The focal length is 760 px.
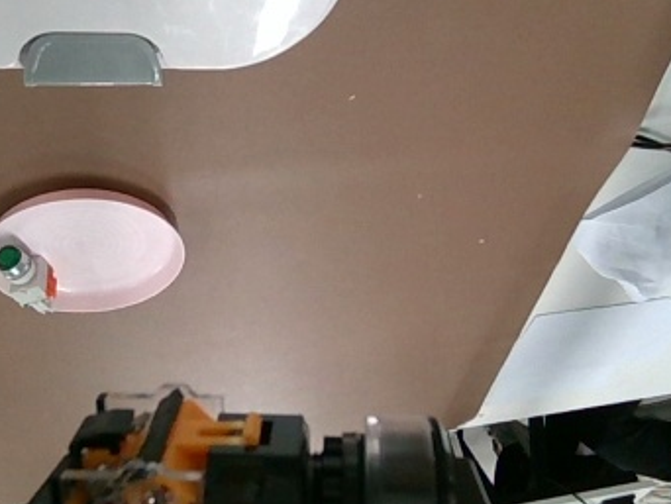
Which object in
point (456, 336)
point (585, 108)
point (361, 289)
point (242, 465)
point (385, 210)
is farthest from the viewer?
point (456, 336)

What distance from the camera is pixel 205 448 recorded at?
0.428ft

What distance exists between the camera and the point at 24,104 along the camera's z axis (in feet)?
1.83

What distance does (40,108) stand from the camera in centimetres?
56.6

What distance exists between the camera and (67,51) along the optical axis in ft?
1.13

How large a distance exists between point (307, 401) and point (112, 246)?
498 millimetres

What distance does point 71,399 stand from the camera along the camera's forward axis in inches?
38.22

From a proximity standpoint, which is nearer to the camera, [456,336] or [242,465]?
[242,465]

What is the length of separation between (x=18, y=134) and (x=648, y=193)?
25.84 inches

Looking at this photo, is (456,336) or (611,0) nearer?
(611,0)

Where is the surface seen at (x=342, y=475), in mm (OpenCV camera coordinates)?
(1, 38, 130)

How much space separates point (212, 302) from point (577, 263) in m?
0.45

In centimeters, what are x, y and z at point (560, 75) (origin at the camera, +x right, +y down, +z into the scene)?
(19.4, -15.3, 65.7)

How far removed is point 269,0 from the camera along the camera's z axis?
34.7 centimetres

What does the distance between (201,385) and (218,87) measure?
52.8cm

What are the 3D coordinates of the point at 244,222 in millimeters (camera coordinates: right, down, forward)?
(-89, -29, 738)

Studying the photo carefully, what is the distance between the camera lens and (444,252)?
33.86 inches

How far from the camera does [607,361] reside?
49.16 inches

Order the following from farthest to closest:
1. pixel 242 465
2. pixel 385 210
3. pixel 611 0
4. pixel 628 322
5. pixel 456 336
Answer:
1. pixel 628 322
2. pixel 456 336
3. pixel 385 210
4. pixel 611 0
5. pixel 242 465

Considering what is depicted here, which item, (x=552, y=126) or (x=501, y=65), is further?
(x=552, y=126)

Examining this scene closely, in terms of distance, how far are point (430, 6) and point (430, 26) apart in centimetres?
1.9

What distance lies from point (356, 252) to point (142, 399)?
2.244 ft

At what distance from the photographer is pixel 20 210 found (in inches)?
25.36
